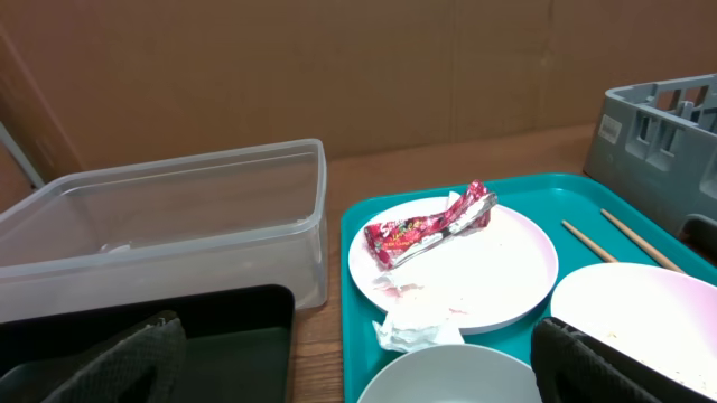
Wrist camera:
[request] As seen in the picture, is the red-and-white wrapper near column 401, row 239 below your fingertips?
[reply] no
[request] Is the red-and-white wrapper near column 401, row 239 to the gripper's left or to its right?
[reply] right
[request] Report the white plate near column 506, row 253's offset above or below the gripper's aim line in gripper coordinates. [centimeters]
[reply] 12.4cm down
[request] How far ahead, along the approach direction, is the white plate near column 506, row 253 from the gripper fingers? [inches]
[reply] about 8.7in
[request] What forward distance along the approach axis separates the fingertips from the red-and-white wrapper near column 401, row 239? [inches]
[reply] about 9.0in
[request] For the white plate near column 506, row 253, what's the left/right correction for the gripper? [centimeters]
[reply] 14.1cm to the right
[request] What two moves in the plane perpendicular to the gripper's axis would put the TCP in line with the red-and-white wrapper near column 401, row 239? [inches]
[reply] 1.6in to the right, 4.4in down
